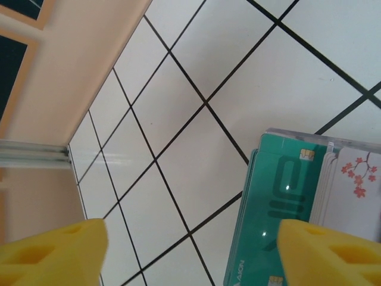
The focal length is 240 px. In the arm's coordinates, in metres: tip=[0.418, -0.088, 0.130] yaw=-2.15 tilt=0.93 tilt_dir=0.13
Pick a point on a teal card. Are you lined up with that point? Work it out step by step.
Teal card: pixel (279, 189)
Going straight down, the gripper lands at: (253, 218)
Offset right in the image ≈ 0.013 m
Offset up in the image ≈ 0.016 m
Image right, in the arm's axes = (cos(yaw), sin(yaw)) = (cos(-2.15), sin(-2.15)) = (-0.547, -0.837)
Image up, in the arm's axes = (-sin(yaw), cos(yaw)) = (0.837, -0.547)
Move = offset right * image right + offset up * image up = 0.013 * (-0.547, -0.837) + 0.016 * (0.837, -0.547) = (0.006, -0.020) m
Goal = tip + move = (0.418, -0.088) + (0.006, -0.020) = (0.424, -0.108) m
Distance to move = sqrt(0.006^2 + (-0.020)^2) = 0.021 m
Lined up (within 0.02 m)? 0.021 >= 0.02, so no
